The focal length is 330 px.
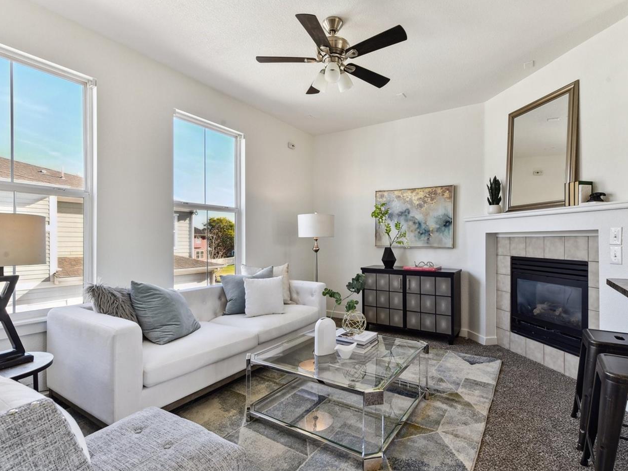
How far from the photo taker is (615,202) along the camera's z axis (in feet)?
7.37

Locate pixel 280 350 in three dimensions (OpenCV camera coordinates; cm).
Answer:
(-23, 82, 230)

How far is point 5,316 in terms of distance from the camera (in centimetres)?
183

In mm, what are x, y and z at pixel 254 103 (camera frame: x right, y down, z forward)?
(-691, -1562, 3936)

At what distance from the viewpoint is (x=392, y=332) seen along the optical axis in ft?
13.0

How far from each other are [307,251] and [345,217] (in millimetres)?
768

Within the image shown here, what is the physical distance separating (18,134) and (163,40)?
1249mm

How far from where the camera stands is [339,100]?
3.77 metres

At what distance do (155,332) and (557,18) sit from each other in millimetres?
3649

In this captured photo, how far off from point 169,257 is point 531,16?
352cm

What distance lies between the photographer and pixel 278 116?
436 cm

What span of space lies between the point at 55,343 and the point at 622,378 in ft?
10.1

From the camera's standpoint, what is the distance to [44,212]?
244 centimetres

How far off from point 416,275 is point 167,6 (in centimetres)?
337

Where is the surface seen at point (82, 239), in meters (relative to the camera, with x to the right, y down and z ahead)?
(-1.79, 0.03, 2.61)

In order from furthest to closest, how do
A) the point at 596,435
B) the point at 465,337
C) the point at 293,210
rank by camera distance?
the point at 293,210 > the point at 465,337 > the point at 596,435

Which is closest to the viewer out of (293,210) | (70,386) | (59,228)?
(70,386)

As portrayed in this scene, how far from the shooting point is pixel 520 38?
101 inches

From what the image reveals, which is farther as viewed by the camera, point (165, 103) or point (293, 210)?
point (293, 210)

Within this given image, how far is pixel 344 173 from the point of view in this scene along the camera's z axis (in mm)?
4847

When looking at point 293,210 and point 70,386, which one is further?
point 293,210

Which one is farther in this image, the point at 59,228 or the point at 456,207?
the point at 456,207

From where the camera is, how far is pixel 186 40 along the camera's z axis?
2.69 m
